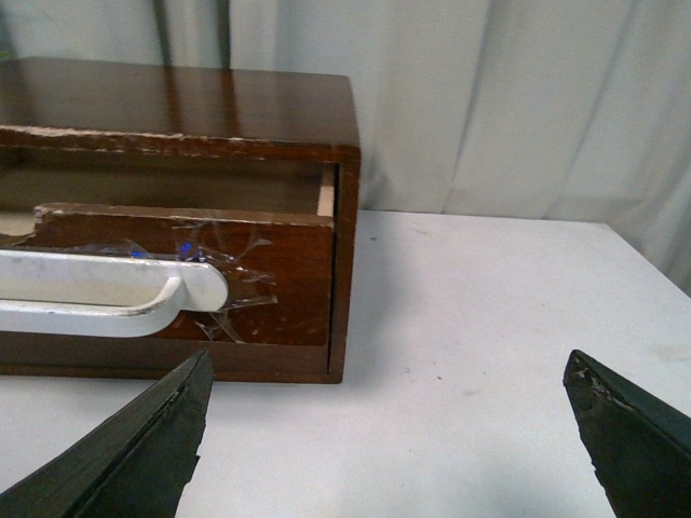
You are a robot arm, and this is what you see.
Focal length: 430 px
- The surface at (458, 108) is how far from the camera? In cm, please. A rough figure will do. Format: JSON
- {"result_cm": 56}
- Tell me the distance from the viewpoint to the surface at (504, 375). In cm, please. A rough figure will do. Format: JSON
- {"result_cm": 40}
- How much distance separates the camera from the surface at (658, 302)? In cm, please. A rough figure will do. Format: JSON
- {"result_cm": 51}
- Depth-wise, which is further back, the surface at (513, 37) or the surface at (219, 493)? Format: JSON
- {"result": "surface at (513, 37)"}
- How far apart, point to point, are the surface at (504, 375) and the surface at (513, 37)? In cm, please. A rough figure will do. Format: JSON
- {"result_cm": 39}
- Estimate the camera's range to the surface at (603, 169). In cm, please. A rough figure will do. Format: JSON
- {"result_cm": 62}
- Report the depth value at the surface at (626, 85). In cm, please. A rough figure will do. Format: JSON
- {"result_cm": 54}
- Estimate the true distance between the surface at (658, 302) and the surface at (626, 85). In cm, please. A rough figure will do. Format: JSON
- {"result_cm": 28}
